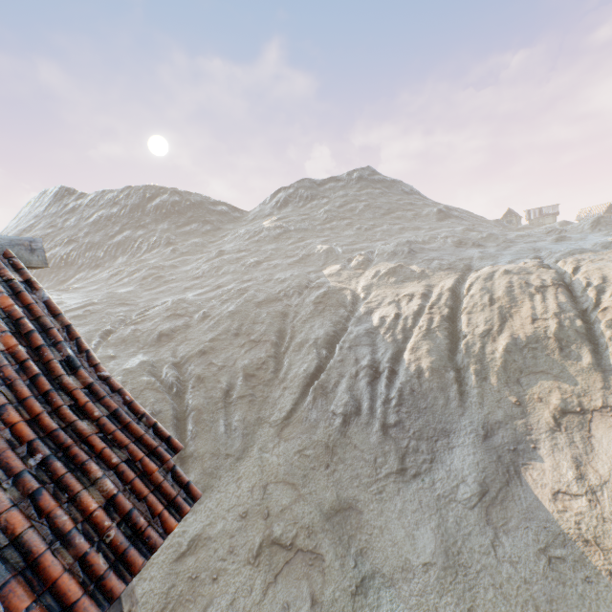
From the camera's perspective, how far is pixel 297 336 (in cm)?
3231

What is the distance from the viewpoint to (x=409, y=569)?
45.8ft

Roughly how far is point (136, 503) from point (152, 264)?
73053 mm

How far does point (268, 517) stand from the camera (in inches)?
657

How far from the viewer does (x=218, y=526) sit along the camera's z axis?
16734 millimetres

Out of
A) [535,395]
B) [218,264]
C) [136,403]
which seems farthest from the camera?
[218,264]

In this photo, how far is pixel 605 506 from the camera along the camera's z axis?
14.1m

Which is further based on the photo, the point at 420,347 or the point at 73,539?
the point at 420,347

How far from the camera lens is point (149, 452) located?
3252 millimetres

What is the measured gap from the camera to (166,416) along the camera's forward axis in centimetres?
2327

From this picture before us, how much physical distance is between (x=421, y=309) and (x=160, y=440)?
3195 cm

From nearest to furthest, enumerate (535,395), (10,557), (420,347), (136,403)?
(10,557) < (136,403) < (535,395) < (420,347)

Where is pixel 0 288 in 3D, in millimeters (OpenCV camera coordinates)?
(-3391, -196, 3396)

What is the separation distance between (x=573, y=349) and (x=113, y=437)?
28.4 meters

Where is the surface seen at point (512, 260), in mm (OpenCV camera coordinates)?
(25422, -5604, 37750)

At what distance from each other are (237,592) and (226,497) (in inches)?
196

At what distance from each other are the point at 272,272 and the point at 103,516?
50549 mm

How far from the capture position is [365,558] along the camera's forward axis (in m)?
14.7

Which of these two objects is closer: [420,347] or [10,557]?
[10,557]

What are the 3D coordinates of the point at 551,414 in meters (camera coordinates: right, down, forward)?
(15.03, 6.65, 18.75)

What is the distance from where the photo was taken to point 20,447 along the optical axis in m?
2.54

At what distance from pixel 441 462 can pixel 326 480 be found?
6939 mm
